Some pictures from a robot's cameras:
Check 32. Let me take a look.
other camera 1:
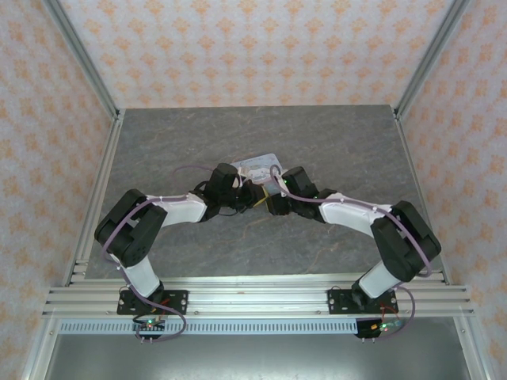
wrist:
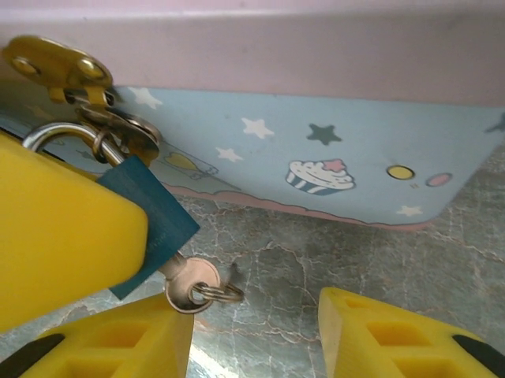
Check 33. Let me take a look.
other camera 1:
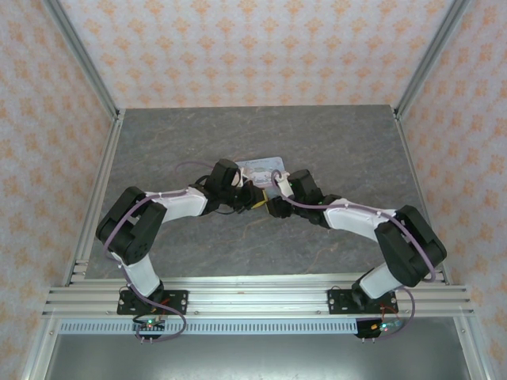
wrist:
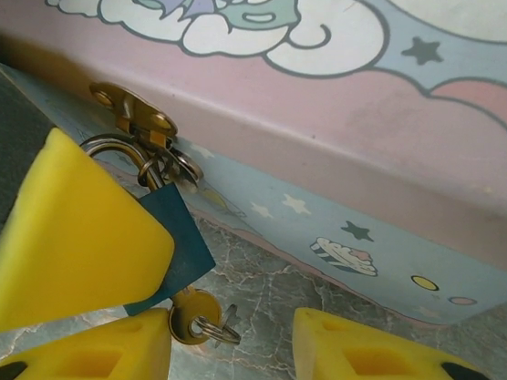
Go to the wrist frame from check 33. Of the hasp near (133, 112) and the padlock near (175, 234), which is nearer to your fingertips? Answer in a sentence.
Out of the hasp near (133, 112) and the padlock near (175, 234), the TCP is closer to the padlock.
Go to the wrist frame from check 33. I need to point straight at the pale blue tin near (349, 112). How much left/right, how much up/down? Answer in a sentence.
To aim the arm at the pale blue tin near (349, 112), jog it 1 in to the right and 2 in up.
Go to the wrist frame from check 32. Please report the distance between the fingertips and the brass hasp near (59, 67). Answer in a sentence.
The distance from the fingertips to the brass hasp near (59, 67) is 3 in.
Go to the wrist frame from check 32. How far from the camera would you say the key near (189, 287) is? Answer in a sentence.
The range from the camera to the key near (189, 287) is 3 in.
